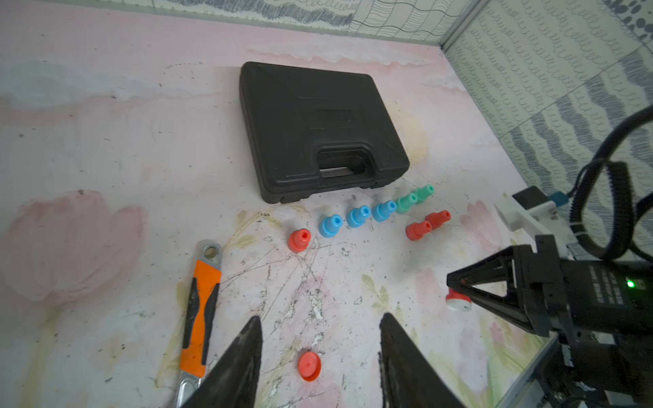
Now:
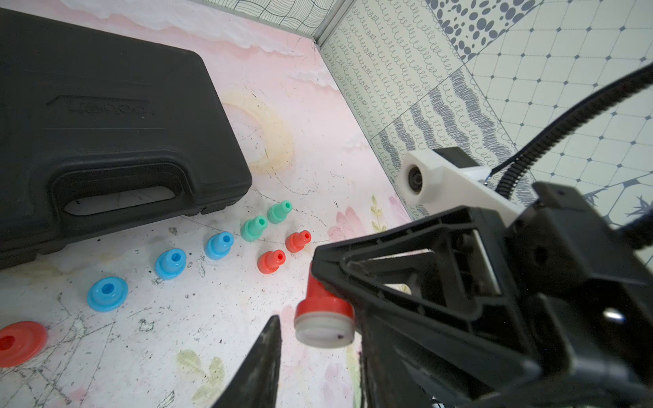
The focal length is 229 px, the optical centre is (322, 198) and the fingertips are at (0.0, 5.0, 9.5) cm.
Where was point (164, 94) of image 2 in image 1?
[358, 106]
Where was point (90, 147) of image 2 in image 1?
[330, 138]
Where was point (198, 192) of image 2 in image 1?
[380, 170]
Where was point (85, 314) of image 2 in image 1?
[318, 236]
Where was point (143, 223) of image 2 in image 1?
[343, 188]
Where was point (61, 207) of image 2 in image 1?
[316, 172]
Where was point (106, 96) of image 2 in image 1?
[332, 108]
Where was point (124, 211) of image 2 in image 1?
[338, 178]
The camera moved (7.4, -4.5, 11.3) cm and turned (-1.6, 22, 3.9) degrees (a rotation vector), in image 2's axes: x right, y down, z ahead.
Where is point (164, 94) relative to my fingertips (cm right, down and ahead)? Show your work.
In image 1: (358, 106)
Lens distortion: small
With the camera's turn undone = (358, 106) rotated by (1.6, -22, -3.9) degrees = (262, 97)
Parallax in x = 262 - 164 = 98 px
Pixels from centre = 262 - 322 = -60 px
Depth = (focal length * move right - pixels from centre * move ahead) / parallax = (229 * 7.4 - (-60) * 11.3) / 98 = (1694.6 - (-678)) / 98 = 2372.6 / 98 = 24.2 cm
Right of the camera ≈ -16.6 cm
Down from the camera ≈ -10.3 cm
Offset = (right, down, depth) - fingertips = (-16.6, -10.3, 24.2) - (0.0, 5.0, 9.5) = (-16.6, -15.3, 14.7) cm
Between the fingers? no
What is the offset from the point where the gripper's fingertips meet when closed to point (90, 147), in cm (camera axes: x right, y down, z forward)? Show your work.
In image 1: (330, 138)
Lens distortion: small
With the camera's turn undone = (330, 138) rotated by (1.6, -22, -3.9) degrees = (234, 129)
Parallax in x = 234 - 90 = 144 px
Pixels from centre = 234 - 322 = -88 px
Depth = (focal length * move right - pixels from centre * move ahead) / parallax = (229 * 7.4 - (-88) * 11.3) / 144 = (1694.6 - (-994.4)) / 144 = 2689 / 144 = 18.7 cm
Right of the camera ≈ -19.0 cm
Down from the camera ≈ -3.9 cm
Offset = (right, down, depth) - fingertips = (-19.0, -3.9, 18.7) - (0.0, 5.0, 9.5) = (-19.0, -8.9, 9.2) cm
Between the fingers? no
